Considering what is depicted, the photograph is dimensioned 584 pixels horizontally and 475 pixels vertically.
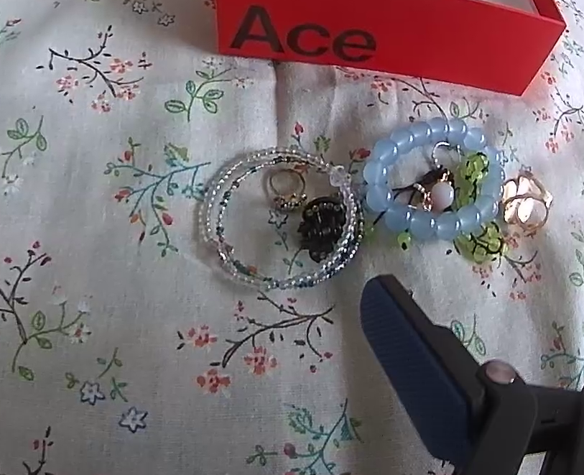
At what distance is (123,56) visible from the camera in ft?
0.653

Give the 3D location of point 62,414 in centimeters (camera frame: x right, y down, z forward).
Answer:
(-7.7, 6.8, 13.7)

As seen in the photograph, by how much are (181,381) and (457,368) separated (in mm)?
102

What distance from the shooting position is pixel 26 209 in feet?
0.541

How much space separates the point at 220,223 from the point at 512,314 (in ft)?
0.438

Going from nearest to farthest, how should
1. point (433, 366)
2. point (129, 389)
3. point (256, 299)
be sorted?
point (433, 366)
point (129, 389)
point (256, 299)

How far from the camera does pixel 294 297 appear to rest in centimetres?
17.3

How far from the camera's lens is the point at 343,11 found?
17.8 centimetres

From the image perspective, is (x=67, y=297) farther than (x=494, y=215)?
No

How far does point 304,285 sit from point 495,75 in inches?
5.90

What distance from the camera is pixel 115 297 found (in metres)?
0.159

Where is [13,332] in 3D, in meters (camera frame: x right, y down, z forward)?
(-0.104, 0.041, 0.144)

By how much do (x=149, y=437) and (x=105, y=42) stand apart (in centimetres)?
18.8

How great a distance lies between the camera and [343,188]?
17.9 centimetres

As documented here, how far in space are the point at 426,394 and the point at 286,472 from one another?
8.1cm

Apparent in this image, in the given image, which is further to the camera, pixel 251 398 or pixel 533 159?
pixel 533 159

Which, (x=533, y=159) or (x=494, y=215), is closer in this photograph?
(x=494, y=215)

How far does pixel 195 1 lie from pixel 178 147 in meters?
0.100

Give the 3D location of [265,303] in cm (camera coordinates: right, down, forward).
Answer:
(-1.0, 2.5, 17.0)

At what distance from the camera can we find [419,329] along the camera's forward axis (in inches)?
3.71

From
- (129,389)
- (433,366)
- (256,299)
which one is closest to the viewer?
(433,366)

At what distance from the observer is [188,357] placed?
0.506ft

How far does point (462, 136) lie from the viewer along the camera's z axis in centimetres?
20.1
